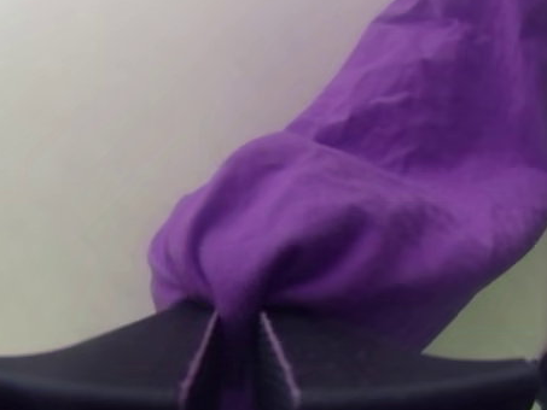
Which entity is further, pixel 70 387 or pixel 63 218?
pixel 63 218

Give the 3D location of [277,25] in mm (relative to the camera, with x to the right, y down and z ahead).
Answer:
(6, -172, 376)

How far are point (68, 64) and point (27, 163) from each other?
101mm

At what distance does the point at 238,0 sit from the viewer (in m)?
0.380

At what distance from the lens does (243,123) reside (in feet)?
1.097

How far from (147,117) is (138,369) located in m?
0.299

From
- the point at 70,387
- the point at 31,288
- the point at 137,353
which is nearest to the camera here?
the point at 70,387

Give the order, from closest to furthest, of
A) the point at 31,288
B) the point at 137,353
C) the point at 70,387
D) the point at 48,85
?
1. the point at 70,387
2. the point at 137,353
3. the point at 31,288
4. the point at 48,85

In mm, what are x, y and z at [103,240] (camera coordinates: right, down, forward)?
(-123, 27, 285)

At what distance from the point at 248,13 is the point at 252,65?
0.066 metres

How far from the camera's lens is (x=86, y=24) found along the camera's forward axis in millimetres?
342

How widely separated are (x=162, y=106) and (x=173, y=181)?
0.068 meters

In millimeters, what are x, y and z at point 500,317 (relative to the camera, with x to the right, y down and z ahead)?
(202, 100, 320)

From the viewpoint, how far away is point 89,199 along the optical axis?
0.292m

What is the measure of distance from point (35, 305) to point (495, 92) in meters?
0.315

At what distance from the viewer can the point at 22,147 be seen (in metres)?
0.295

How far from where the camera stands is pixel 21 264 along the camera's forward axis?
0.267 meters

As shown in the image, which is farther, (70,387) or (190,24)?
(190,24)

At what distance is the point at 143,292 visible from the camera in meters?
0.279

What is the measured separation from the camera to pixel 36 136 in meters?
0.300

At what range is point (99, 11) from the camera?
0.350 metres

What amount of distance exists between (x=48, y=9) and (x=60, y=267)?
0.264 meters

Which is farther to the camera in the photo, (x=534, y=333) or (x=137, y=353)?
(x=534, y=333)
